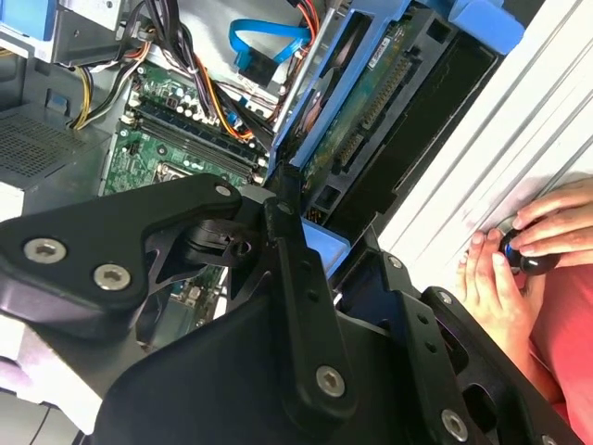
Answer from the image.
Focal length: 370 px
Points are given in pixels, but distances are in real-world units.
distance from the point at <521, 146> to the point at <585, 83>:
8.3cm
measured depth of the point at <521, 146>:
41.8cm
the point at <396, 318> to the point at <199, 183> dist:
6.7cm
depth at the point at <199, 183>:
10.8cm
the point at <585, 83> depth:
38.4cm
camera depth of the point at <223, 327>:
7.5cm
